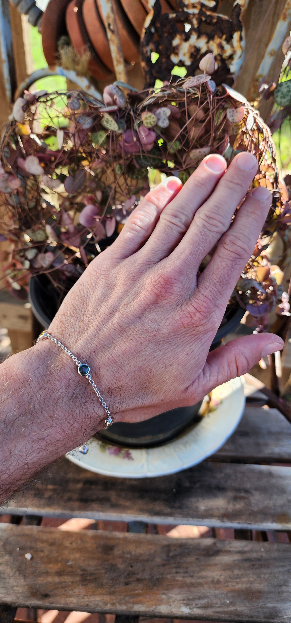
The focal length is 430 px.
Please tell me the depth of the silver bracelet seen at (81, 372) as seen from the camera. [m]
About 0.275 metres

